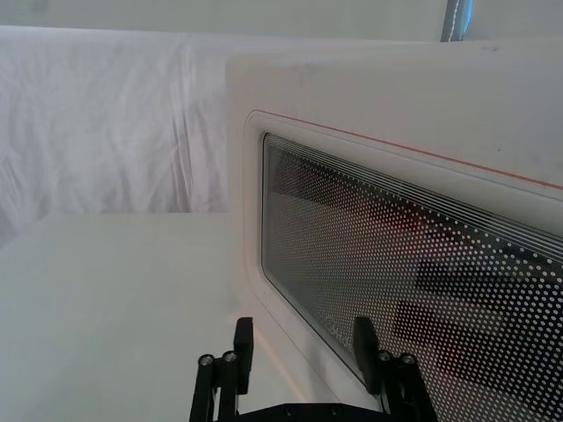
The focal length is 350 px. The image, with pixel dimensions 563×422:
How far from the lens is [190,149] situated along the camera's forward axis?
2.172 feet

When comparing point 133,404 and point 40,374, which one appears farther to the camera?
point 40,374

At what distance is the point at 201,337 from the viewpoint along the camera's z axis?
35.0cm

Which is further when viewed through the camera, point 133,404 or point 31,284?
point 31,284

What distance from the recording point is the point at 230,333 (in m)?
0.355

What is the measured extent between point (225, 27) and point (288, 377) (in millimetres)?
795

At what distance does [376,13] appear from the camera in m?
0.829

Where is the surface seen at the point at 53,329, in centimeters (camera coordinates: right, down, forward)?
(-23.6, 12.0, 35.3)

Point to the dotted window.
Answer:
[413, 308]

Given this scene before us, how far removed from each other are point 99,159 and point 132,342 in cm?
43.1

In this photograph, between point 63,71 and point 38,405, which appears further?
point 63,71

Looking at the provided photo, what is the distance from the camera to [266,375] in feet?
1.013

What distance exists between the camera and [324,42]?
0.626 m

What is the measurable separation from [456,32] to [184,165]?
0.728 m

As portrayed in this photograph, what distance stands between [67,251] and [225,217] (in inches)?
9.70

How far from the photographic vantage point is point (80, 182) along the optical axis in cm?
66.2

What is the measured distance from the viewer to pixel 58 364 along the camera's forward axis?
0.313 metres

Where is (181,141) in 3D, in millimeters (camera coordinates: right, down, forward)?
(-192, -132, 655)
